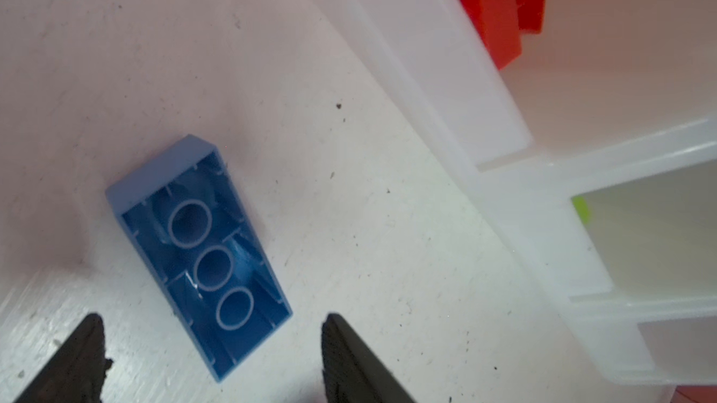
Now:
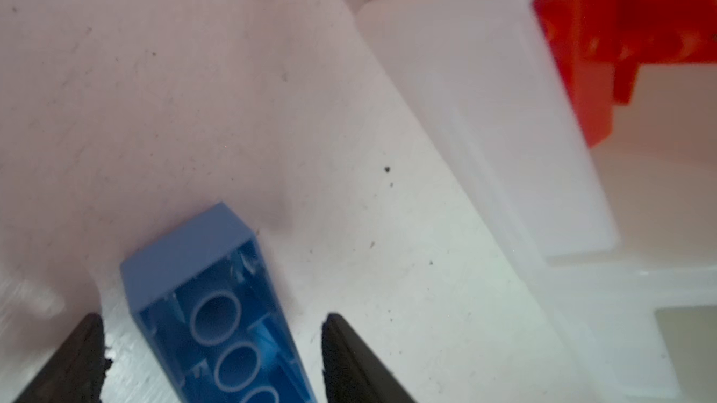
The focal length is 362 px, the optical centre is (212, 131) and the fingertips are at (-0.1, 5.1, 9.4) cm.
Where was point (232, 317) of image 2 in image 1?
[205, 224]
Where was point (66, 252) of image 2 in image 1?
[57, 184]
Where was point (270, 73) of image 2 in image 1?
[224, 22]
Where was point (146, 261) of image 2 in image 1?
[127, 185]
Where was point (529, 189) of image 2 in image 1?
[449, 99]
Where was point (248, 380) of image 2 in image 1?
[224, 281]
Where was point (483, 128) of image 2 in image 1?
[401, 46]
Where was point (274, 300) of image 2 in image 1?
[242, 213]
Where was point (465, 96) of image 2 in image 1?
[382, 18]
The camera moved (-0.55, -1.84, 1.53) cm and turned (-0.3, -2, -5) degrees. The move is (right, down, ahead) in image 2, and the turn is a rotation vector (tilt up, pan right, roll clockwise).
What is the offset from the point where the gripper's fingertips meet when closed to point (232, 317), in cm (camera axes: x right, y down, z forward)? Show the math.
Match in image 1: (205, 224)
Lens distortion: small
Without the rotation = (205, 224) rotated by (0.3, 2, 5) degrees = (210, 222)
Disparity in y = 222 − 317 = -95 px
Pixels from centre = 222 − 131 = 91 px
Depth = (focal length × move down − pixels from centre × move ahead) / disparity = (362 × (-1.84) − 91 × 1.53) / (-95) = (-666.08 − 139.23) / (-95) = -805.31 / (-95) = 8.5 cm
Right of the camera ≈ 0.5 cm
Down from the camera ≈ 4.1 cm
Offset = (right, down, depth) − fingertips = (0.5, 4.1, 8.5) − (-0.1, 5.1, 9.4) = (0.6, -1.0, -0.9) cm
Between the fingers? maybe
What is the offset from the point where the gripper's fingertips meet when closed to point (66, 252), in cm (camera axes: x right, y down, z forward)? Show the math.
Match in image 1: (57, 184)
Lens distortion: small
Without the rotation = (57, 184) rotated by (0.3, 2, 5) degrees = (68, 168)
Disparity in y = 168 − 252 = -84 px
Pixels from centre = 168 − 131 = 37 px
Depth = (focal length × move down − pixels from centre × move ahead) / disparity = (362 × (-1.84) − 37 × 1.53) / (-84) = (-666.08 − 56.61) / (-84) = -722.69 / (-84) = 8.6 cm
Right of the camera ≈ -3.5 cm
Down from the camera ≈ 2.7 cm
Offset = (right, down, depth) − fingertips = (-3.5, 2.7, 8.6) − (-0.1, 5.1, 9.4) = (-3.4, -2.4, -0.8) cm
Between the fingers? no
